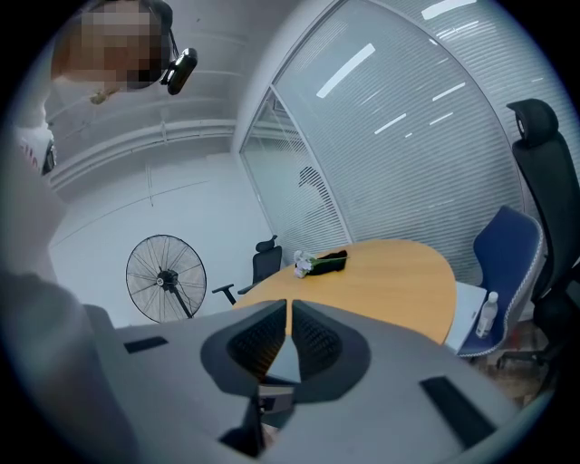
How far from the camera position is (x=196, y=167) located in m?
1.70

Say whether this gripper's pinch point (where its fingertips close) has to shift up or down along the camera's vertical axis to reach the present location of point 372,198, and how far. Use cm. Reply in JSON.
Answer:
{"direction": "up", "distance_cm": 25.9}

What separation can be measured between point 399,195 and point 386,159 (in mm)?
217

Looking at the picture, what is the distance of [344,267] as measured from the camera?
0.63 meters

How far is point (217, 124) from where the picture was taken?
1492 mm

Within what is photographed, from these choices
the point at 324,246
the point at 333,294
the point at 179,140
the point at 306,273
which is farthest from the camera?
the point at 179,140

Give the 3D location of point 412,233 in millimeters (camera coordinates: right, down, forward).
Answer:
(703, 15, 631)

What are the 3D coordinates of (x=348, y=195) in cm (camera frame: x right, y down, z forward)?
(39.9, -24.8, 89.0)

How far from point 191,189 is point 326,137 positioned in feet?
5.97

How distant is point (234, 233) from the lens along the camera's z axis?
176.6cm

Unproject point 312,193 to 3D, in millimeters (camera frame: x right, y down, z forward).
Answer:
(179, -318, 1125)

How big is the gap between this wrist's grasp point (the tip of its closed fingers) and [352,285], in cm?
44.0

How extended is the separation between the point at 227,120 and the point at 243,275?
2228mm

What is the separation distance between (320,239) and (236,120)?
81.10 inches

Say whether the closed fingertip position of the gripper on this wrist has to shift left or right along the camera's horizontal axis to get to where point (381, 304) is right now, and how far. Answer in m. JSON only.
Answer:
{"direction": "right", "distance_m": 0.247}

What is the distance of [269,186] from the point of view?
5.194 feet

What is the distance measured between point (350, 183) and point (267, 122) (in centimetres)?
113.0

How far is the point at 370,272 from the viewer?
1.576 feet

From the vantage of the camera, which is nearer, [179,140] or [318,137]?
[318,137]

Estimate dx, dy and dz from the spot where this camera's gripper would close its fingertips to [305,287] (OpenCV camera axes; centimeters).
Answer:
(7.4, 20.8, 48.7)

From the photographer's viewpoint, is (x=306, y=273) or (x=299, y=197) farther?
(x=299, y=197)

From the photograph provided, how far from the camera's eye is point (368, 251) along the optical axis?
68.4 centimetres

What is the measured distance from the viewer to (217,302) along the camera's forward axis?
1487 mm

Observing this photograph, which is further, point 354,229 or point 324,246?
point 324,246

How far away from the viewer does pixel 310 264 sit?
0.69 metres

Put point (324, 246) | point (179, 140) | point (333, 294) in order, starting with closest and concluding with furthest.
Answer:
point (333, 294), point (324, 246), point (179, 140)

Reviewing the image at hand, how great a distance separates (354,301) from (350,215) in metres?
0.69
